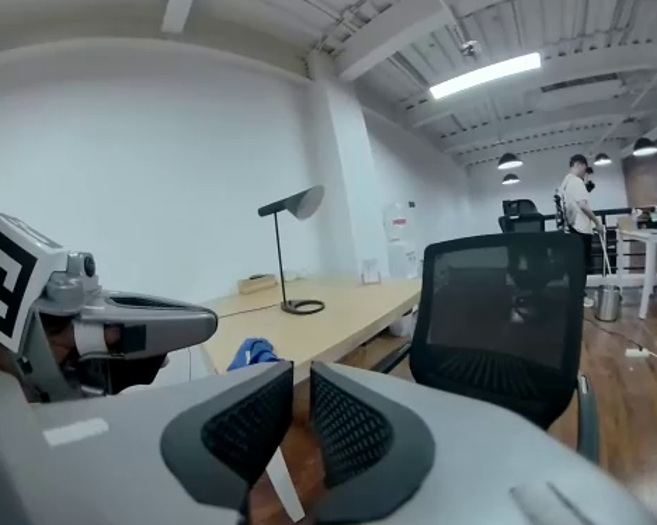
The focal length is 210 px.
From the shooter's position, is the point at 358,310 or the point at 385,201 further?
the point at 385,201

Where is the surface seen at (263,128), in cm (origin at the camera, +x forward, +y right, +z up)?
(148.5, -50.7, 108.7)

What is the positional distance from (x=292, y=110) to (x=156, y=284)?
1.808 m

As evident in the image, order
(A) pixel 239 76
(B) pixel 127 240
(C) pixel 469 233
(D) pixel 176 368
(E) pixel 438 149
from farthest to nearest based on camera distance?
(C) pixel 469 233, (E) pixel 438 149, (A) pixel 239 76, (D) pixel 176 368, (B) pixel 127 240

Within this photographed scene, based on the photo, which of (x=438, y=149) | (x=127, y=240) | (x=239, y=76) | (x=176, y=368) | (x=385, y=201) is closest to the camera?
(x=127, y=240)

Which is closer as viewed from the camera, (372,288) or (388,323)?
(388,323)

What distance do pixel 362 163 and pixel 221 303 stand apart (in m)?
1.718

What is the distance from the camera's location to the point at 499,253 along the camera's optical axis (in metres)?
0.538

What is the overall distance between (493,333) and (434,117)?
3.654 m

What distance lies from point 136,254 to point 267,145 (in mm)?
1235

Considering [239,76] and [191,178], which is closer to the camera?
[191,178]

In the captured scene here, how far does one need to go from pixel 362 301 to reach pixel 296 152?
145.1cm

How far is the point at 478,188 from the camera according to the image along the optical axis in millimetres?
4594

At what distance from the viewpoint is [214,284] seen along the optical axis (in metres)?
1.248

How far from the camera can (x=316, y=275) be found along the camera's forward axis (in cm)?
163.3

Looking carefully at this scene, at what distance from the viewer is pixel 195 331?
0.461 ft

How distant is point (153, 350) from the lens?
0.357 feet

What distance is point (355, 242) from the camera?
1.807 m

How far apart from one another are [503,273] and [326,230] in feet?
5.006

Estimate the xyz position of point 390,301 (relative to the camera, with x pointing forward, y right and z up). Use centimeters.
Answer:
(83.7, 25.1, -15.4)

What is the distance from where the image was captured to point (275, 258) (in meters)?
1.562

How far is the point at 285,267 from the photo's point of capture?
1619 millimetres

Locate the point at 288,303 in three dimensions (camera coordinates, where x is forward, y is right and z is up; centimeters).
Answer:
(91.0, -17.4, -18.3)
